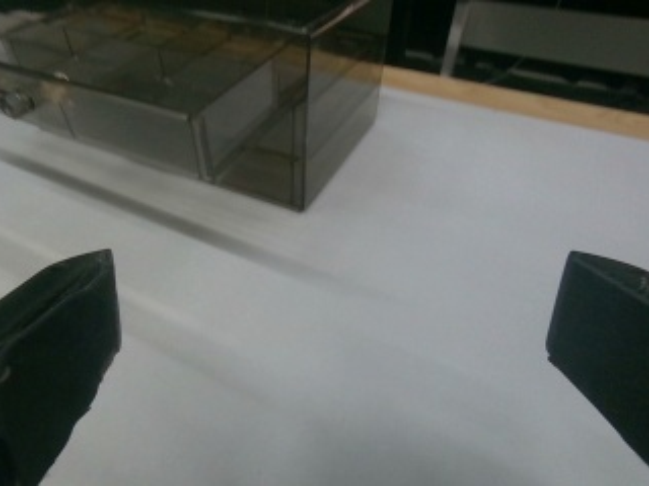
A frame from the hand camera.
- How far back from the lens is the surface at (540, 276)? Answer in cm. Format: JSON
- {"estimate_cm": 24.5}
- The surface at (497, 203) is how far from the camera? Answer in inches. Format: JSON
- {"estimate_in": 11.4}
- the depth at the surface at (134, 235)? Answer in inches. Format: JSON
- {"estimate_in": 9.8}
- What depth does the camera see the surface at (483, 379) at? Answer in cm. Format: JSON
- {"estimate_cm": 19.7}
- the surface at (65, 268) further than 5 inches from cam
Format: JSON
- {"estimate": false}
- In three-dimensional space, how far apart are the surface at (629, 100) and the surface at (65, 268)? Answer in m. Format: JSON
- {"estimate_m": 2.221}
